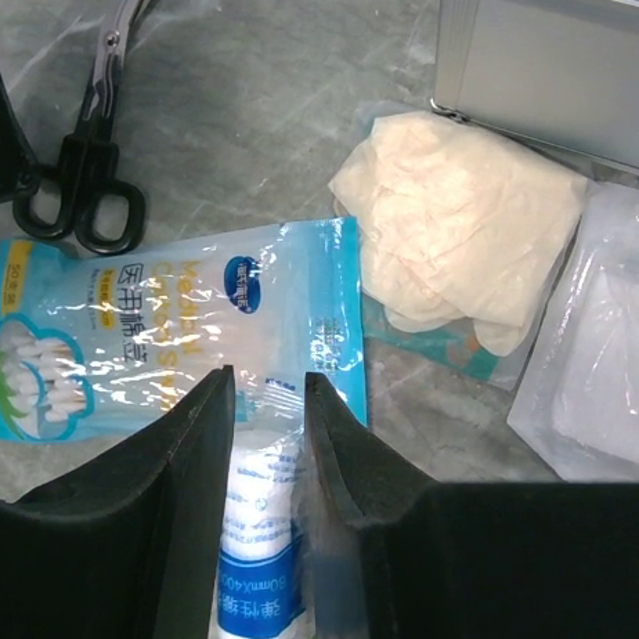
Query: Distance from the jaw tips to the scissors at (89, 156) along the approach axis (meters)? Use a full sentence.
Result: Looking down the gripper's axis, the fingertips are behind the scissors at (89, 156) by 0.137 meters.
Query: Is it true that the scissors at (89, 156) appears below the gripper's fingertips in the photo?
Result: No.
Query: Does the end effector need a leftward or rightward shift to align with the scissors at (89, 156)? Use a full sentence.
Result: To line up with the scissors at (89, 156), the gripper must shift left.
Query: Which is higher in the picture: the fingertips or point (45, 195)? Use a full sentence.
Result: In the picture, point (45, 195) appears higher than the fingertips.
